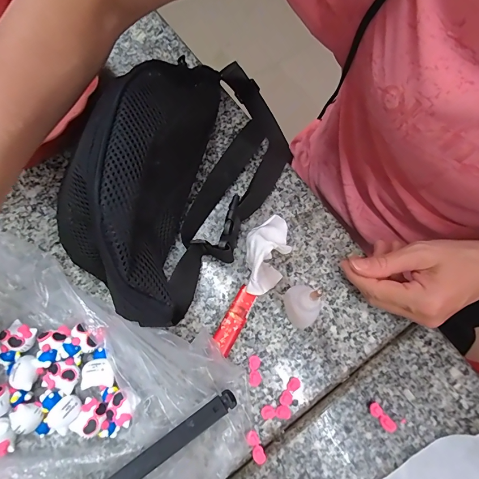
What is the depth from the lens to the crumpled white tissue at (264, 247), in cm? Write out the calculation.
Edge pixels: (269, 218), (268, 291)
Physical span across the view: about 6.7 cm
Span in pixels = sqrt((269 - 268)^2 + (291 - 218)^2) = 73 px
Focal length: about 320 px
Distance = focal length * physical span / span in pixels = 320 * 6.7 / 73 = 29.4 cm
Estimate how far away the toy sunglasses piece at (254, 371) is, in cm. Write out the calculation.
Edge pixels: (254, 354), (255, 387)
Physical span across the view: about 2.9 cm
Span in pixels = sqrt((255 - 254)^2 + (387 - 354)^2) = 33 px
Distance = focal length * physical span / span in pixels = 320 * 2.9 / 33 = 28.1 cm
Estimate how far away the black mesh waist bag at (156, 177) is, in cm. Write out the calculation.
Edge pixels: (251, 78), (116, 312)
Physical span across the view: about 24.4 cm
Span in pixels = sqrt((251 - 116)^2 + (312 - 78)^2) = 270 px
Distance = focal length * physical span / span in pixels = 320 * 24.4 / 270 = 28.9 cm
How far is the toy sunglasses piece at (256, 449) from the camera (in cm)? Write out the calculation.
Edge pixels: (249, 431), (262, 464)
Physical span across the view: about 2.9 cm
Span in pixels = sqrt((262 - 249)^2 + (464 - 431)^2) = 35 px
Distance = focal length * physical span / span in pixels = 320 * 2.9 / 35 = 26.5 cm
